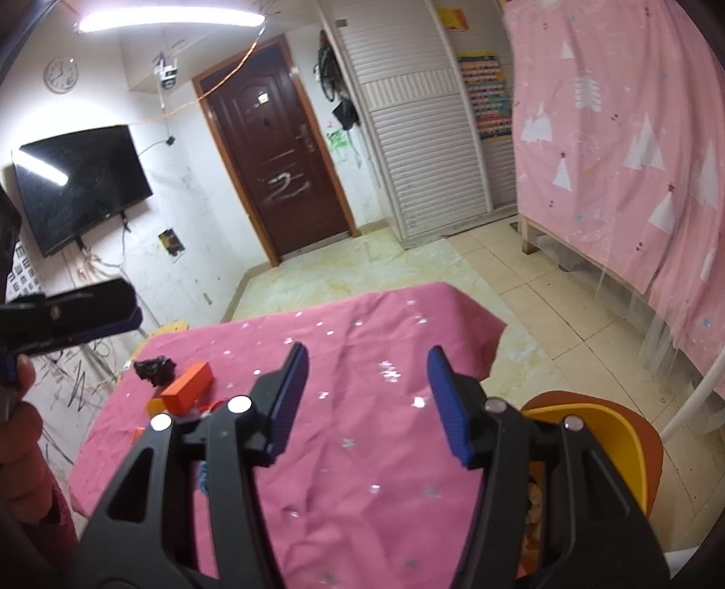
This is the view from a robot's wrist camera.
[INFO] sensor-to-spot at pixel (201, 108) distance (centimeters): 177.3
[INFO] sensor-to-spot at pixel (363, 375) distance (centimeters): 24.1
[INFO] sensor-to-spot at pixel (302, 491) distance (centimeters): 15.8
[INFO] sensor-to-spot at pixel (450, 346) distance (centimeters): 23.7
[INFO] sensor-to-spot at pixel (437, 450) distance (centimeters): 16.2
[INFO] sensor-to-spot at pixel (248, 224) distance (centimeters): 241.6
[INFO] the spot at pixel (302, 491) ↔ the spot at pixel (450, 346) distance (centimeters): 17.2
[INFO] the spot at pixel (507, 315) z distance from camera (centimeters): 121.0
